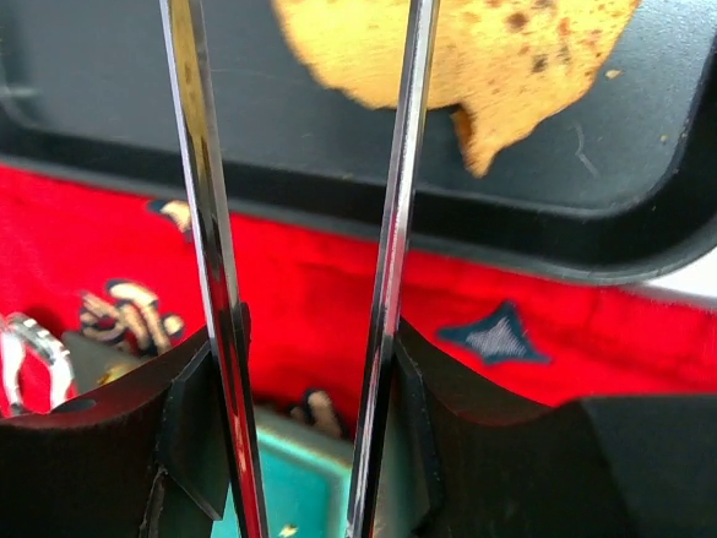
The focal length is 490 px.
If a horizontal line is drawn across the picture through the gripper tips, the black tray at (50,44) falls above it.
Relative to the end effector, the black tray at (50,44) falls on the left.
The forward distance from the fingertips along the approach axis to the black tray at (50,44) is 6 inches.
